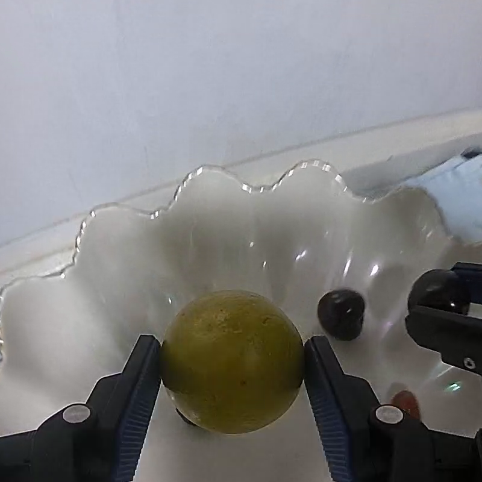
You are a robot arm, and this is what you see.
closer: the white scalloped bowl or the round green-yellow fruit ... The round green-yellow fruit
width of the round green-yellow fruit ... 0.044 m
